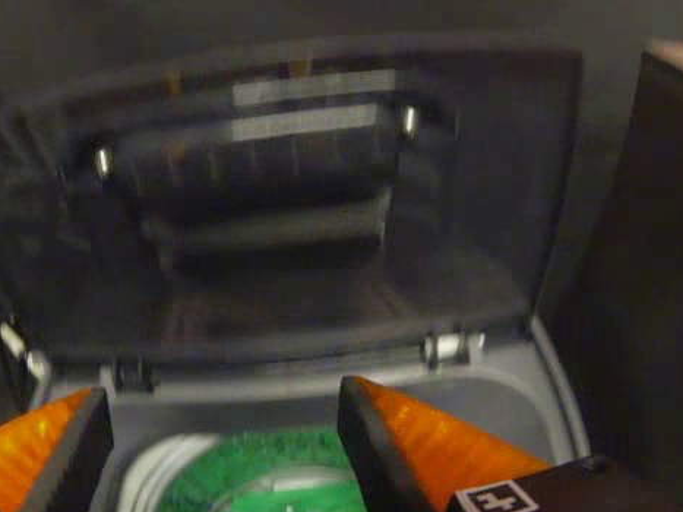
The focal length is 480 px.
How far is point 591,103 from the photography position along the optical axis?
0.561 m

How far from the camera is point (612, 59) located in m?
0.514

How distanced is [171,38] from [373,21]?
22.6 centimetres

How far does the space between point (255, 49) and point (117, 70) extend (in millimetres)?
167

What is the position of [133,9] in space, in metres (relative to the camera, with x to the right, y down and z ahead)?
(-0.212, -0.307, 0.418)

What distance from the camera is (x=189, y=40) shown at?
45.6 cm

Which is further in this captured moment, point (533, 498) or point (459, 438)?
point (459, 438)

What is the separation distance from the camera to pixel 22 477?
0.082 metres

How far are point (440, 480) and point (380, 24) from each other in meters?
0.503

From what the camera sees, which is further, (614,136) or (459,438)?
(614,136)

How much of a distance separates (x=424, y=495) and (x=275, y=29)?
0.504 metres

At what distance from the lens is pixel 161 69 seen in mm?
478

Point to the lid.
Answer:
[266, 187]

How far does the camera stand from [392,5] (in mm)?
451

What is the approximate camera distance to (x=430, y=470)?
0.342 ft

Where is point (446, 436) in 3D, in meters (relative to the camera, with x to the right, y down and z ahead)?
(0.031, 0.056, 0.120)

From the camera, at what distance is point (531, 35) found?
48.8 centimetres

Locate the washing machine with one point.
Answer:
(544,392)
